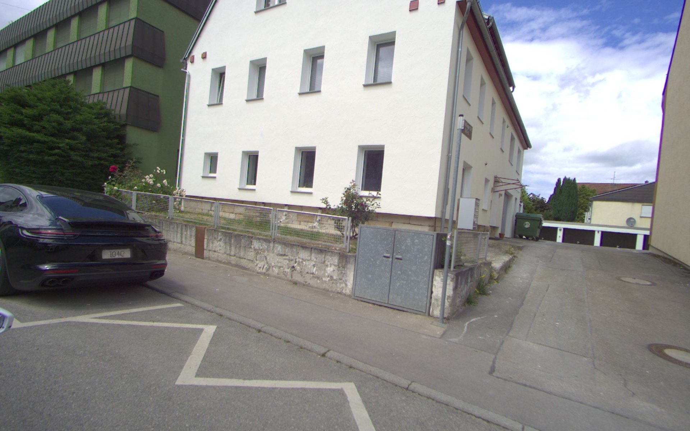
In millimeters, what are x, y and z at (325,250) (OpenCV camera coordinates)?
(-396, 455, 6488)

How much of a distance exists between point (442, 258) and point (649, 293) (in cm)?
526

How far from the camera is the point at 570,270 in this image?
369 inches

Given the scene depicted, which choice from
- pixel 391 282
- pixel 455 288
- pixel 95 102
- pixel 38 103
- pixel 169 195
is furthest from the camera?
pixel 95 102

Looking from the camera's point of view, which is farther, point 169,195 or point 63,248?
point 169,195

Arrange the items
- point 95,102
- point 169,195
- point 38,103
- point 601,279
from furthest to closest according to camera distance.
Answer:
point 95,102
point 38,103
point 169,195
point 601,279

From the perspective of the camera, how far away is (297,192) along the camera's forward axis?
1026 centimetres

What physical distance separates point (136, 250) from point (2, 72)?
1185 inches

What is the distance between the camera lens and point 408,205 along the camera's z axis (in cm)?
846

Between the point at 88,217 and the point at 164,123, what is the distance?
45.0 ft

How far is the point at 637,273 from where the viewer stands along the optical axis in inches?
367

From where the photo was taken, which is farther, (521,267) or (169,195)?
(169,195)

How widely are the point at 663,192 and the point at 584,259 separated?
19.0ft

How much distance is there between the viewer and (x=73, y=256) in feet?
14.2

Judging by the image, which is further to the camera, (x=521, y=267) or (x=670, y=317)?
(x=521, y=267)

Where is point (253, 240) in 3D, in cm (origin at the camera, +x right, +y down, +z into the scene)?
(-194, 32, 744)

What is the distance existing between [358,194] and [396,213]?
1.03m

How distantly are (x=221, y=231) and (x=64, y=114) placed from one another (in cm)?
1033

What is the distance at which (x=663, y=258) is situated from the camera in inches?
471

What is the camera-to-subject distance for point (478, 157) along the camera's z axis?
35.9ft

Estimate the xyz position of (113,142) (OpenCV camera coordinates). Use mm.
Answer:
(-9370, -3223, 14269)

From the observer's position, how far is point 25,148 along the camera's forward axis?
1249 centimetres

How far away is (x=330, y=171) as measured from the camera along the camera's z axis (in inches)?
379
